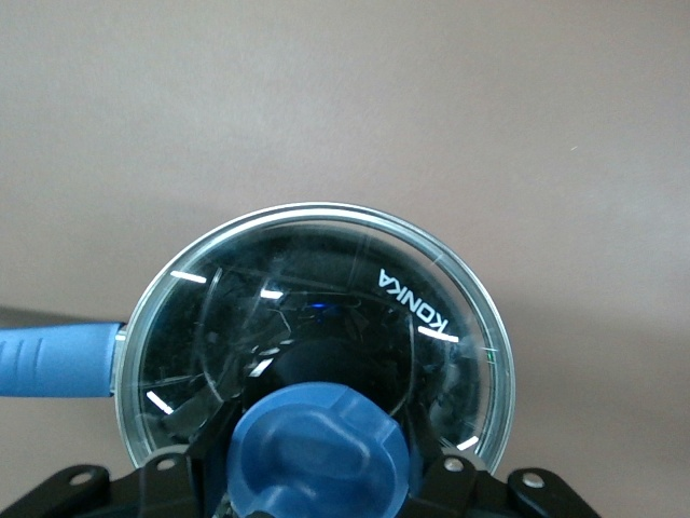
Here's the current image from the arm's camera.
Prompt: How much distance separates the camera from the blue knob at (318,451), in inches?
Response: 5.2

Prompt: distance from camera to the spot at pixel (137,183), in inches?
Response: 10.5

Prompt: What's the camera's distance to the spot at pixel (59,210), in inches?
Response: 10.5

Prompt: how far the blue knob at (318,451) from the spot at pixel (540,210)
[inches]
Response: 9.2

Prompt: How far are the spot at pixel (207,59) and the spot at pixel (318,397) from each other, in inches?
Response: 8.8

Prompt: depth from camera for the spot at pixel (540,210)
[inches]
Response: 11.4

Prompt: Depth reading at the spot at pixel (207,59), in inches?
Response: 10.2

